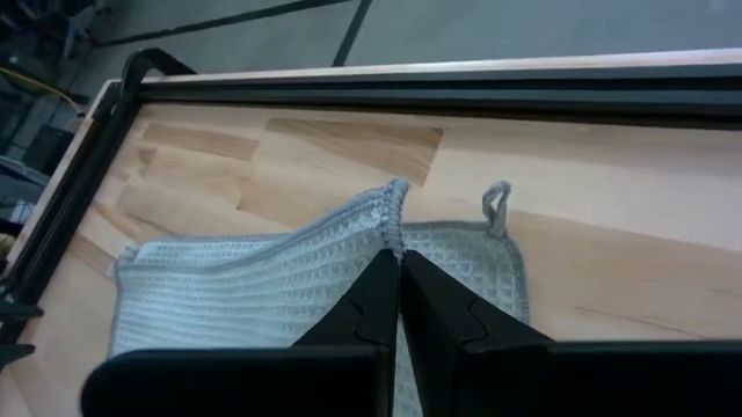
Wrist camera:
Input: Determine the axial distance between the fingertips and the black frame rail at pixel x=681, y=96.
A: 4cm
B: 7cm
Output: B
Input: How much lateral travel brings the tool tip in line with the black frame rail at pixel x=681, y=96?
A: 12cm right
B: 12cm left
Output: A
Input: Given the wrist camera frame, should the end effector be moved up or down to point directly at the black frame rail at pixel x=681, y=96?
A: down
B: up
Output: B
